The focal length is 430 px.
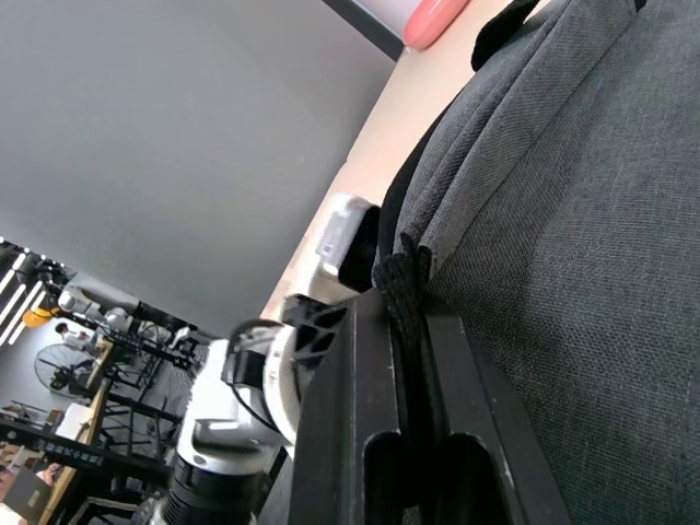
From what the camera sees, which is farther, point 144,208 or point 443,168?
point 144,208

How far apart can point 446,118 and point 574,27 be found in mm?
52

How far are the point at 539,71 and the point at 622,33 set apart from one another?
5.2 centimetres

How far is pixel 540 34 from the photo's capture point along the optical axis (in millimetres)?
131

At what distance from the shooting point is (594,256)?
104 millimetres

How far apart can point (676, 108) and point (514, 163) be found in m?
0.05

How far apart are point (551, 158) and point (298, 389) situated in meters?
0.12

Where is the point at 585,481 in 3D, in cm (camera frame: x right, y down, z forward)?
(4.5, 4.2, 8.0)

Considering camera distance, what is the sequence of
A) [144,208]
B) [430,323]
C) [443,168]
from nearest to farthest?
[430,323]
[443,168]
[144,208]

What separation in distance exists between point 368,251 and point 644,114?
11.6 cm

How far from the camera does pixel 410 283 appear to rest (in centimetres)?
7.8

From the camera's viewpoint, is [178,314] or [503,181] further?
[178,314]

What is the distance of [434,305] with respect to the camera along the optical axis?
7.9 cm

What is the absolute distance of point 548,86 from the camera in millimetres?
124

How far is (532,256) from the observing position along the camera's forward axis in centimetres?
10.9

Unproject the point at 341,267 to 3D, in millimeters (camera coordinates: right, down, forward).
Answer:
(-3, 3, 198)

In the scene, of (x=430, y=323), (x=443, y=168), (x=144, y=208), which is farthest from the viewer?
(x=144, y=208)

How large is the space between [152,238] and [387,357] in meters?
0.72

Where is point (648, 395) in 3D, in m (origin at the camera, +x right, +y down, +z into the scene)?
(0.057, 0.026, 0.082)

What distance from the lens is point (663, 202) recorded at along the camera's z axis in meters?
0.10

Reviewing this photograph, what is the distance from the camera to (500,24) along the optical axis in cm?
14.4

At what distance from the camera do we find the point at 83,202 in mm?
669

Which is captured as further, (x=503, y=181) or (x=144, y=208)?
(x=144, y=208)
